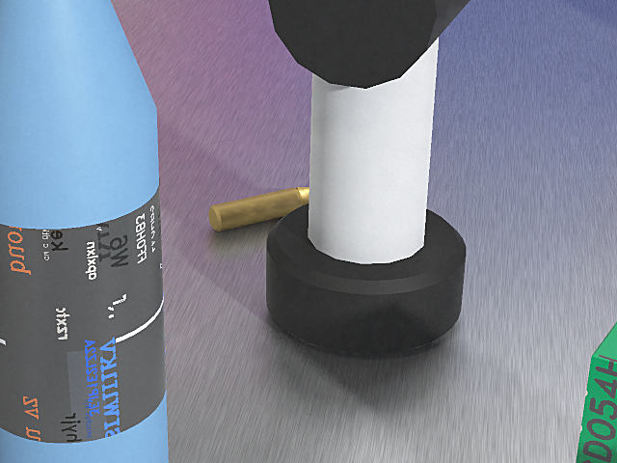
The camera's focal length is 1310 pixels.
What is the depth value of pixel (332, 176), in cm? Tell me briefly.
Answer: About 51.1 centimetres.
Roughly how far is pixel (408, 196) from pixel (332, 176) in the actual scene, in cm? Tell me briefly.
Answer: Just about 3.1 centimetres.
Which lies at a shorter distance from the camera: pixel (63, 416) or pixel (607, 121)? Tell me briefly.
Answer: Looks like pixel (63, 416).
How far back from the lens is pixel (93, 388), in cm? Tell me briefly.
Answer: It's roughly 39.9 centimetres from the lens.
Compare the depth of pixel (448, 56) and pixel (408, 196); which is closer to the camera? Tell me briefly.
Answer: Pixel (408, 196), I think.
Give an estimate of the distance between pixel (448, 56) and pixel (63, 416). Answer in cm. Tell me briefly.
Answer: Best guess: 49.7 centimetres.
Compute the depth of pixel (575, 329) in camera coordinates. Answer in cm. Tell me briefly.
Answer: Roughly 54.8 centimetres from the viewpoint.
